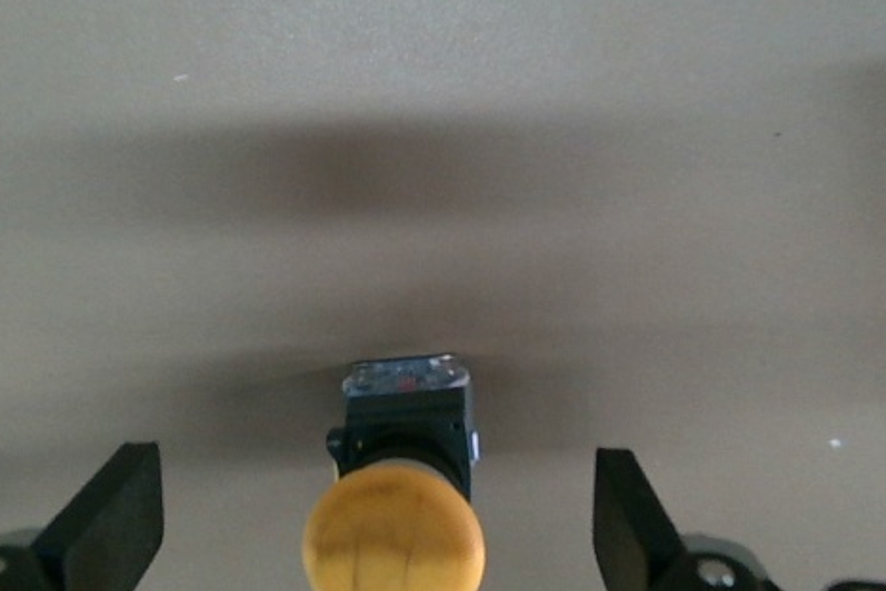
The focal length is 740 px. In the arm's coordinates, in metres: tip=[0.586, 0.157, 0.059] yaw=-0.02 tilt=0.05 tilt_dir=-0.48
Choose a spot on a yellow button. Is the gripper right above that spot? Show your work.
Yellow button: at (393, 553)
Going straight down, the gripper lands at: (384, 467)
Gap right in the image ≈ 0.002 m
Gap up in the image ≈ -0.011 m
Image right, in the arm's axes = (cos(yaw), sin(yaw)) = (cos(-0.02), sin(-0.02)) = (1.000, -0.020)
Image up, in the arm's axes = (-sin(yaw), cos(yaw)) = (0.020, 1.000)
Move = gap right × image right + gap up × image up = 0.002 × (1.000, -0.020) + (-0.011) × (0.020, 1.000) = (0.002, -0.011) m
New position = tip + move = (0.586, 0.157) + (0.002, -0.011) = (0.588, 0.146) m
Length of the move = √(0.002² + (-0.011)²) = 0.011 m
Lined up (within 0.02 m)? 0.011 < 0.02, so yes
